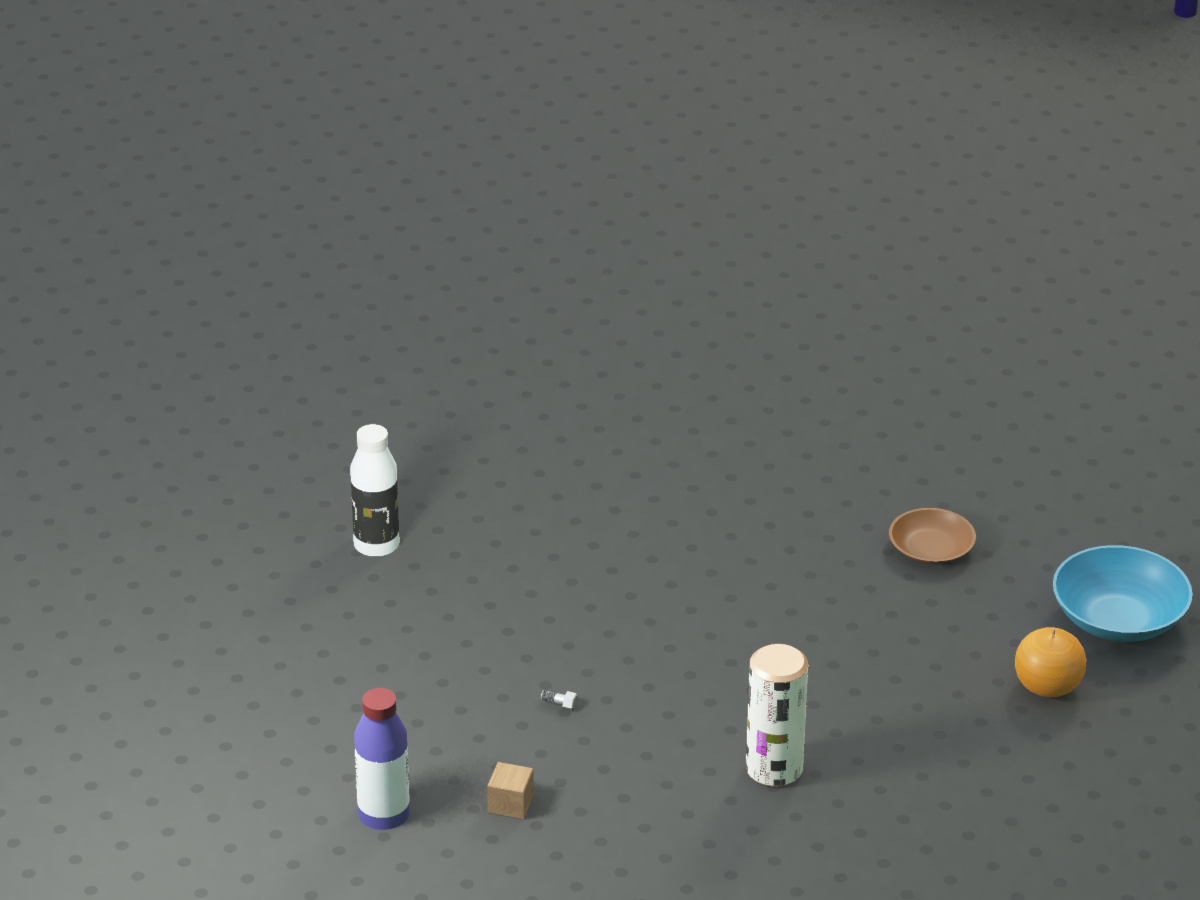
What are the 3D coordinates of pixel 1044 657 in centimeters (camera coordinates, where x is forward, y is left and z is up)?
(342.7, -41.9, -19.6)

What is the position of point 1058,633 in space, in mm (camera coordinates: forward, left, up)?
(3445, -435, -174)

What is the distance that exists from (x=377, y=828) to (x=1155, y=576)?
82.6 cm

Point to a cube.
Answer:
(510, 790)

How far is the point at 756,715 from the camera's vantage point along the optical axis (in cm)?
331.5

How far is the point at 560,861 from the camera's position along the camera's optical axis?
327.9 cm

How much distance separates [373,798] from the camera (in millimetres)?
3290

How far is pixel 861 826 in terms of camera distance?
10.887ft

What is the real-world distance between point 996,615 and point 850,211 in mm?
732

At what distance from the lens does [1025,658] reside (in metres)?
3.44

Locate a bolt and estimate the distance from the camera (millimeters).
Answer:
(561, 699), 3442 millimeters

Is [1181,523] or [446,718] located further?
[1181,523]

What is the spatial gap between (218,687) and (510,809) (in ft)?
1.10

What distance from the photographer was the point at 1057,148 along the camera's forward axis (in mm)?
4253

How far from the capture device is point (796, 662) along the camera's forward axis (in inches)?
129.77

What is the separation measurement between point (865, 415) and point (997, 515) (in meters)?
0.21

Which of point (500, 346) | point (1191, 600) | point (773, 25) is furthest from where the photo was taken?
point (773, 25)

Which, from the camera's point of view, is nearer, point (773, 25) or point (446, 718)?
point (446, 718)

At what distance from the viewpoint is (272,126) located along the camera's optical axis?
4.28 meters
